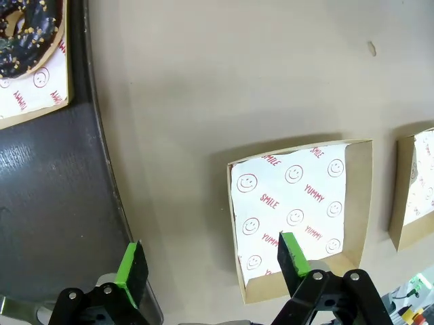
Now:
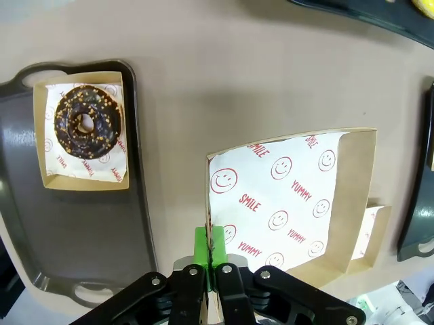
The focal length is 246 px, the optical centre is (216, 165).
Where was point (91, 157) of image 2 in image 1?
[16, 67]
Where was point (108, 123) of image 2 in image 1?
[44, 6]
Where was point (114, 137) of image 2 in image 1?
[51, 25]
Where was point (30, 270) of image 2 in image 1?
out of view
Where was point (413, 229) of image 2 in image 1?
out of view
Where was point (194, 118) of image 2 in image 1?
out of view
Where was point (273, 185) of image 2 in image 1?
moved
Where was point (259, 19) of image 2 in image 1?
out of view
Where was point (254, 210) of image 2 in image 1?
moved
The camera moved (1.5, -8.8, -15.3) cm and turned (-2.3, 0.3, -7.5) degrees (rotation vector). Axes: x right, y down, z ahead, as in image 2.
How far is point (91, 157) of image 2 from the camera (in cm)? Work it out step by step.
Same point in image 1: (16, 67)
Lens distortion: too large to triangulate
Estimated depth ≈ 27.9 cm
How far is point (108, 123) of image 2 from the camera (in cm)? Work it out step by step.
Same point in image 1: (44, 6)
Lens distortion: too large to triangulate
Estimated depth ≈ 26.7 cm
